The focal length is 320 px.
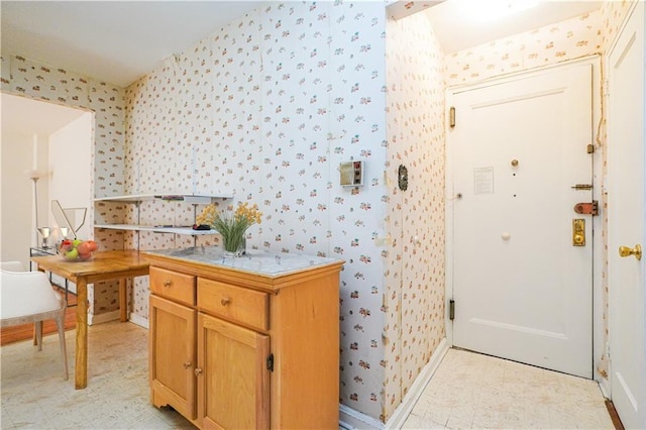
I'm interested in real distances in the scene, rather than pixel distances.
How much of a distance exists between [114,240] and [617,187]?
4.11m

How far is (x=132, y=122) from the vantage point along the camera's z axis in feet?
10.9

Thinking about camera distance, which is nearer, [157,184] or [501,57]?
[501,57]

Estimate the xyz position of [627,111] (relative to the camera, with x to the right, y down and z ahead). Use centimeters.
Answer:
(142, -48, 149)

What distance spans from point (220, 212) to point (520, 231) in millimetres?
2148

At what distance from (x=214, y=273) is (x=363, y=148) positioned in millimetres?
903

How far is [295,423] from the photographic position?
4.08 ft

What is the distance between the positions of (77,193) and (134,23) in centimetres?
300

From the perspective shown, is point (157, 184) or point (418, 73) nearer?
point (418, 73)

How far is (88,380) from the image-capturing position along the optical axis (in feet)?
6.81

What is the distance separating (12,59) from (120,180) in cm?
127

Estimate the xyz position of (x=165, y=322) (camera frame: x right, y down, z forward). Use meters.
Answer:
(-0.81, 0.55, 1.63)

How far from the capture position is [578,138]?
205cm

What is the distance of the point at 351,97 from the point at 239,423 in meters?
1.55

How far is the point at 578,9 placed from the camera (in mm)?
1989

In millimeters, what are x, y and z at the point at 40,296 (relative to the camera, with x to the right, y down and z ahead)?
(-1780, 513, 2018)

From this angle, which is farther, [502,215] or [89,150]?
[89,150]

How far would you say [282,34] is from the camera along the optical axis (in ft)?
6.36

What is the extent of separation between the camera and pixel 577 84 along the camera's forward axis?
205 centimetres

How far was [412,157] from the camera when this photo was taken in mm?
1863

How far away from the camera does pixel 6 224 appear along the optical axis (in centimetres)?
495

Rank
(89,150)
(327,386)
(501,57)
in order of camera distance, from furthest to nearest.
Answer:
(89,150), (501,57), (327,386)

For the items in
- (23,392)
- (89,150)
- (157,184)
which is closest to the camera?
(23,392)
